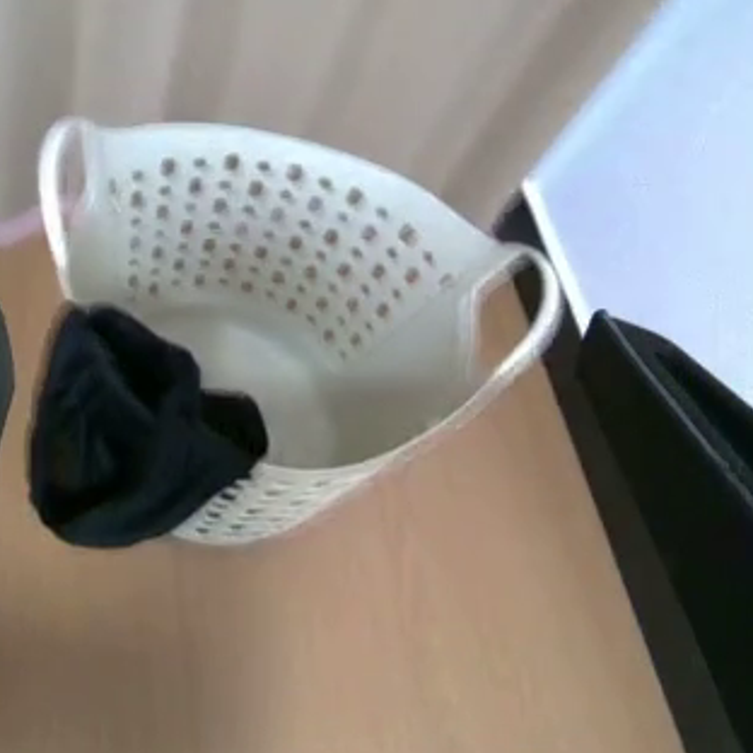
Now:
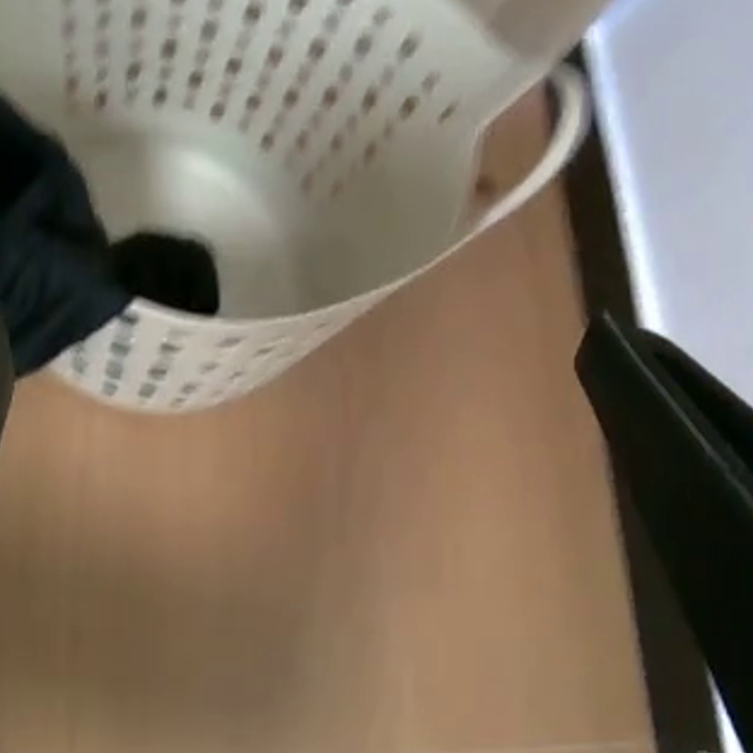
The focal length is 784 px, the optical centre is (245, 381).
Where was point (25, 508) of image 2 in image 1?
[141, 637]
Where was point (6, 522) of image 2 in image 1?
[127, 651]
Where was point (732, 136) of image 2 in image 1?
[650, 266]
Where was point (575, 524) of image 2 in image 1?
[583, 585]
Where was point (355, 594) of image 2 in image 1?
[420, 671]
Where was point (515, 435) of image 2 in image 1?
[521, 517]
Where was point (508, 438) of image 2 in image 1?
[515, 520]
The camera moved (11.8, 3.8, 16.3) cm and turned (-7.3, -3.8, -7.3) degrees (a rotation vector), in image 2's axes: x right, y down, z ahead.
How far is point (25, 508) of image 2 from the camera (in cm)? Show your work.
Same point in image 1: (141, 637)
Lens distortion: small
Corrected for the turn = (141, 637) rotated by (7.3, 3.8, 7.3) degrees = (172, 518)
Disparity in x = 172 − 25 = 147 px
Pixels from centre = 172 − 245 = -73 px
Depth = (focal length × move right − pixels from centre × move ahead) ÷ disparity = (784 × 11.8 − (-73) × 16.3) ÷ 147 = (9251.2 − (-1189.9)) ÷ 147 = 10441.1 ÷ 147 = 71.0 cm
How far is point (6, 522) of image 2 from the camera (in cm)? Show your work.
Same point in image 1: (127, 651)
Lens distortion: small
Corrected for the turn = (127, 651) rotated by (7.3, 3.8, 7.3) degrees = (157, 529)
Disparity in x = 157 − 6 = 151 px
Pixels from centre = 157 − 245 = -88 px
Depth = (focal length × move right − pixels from centre × move ahead) ÷ disparity = (784 × 11.8 − (-88) × 16.3) ÷ 151 = (9251.2 − (-1434.4)) ÷ 151 = 10685.6 ÷ 151 = 70.8 cm
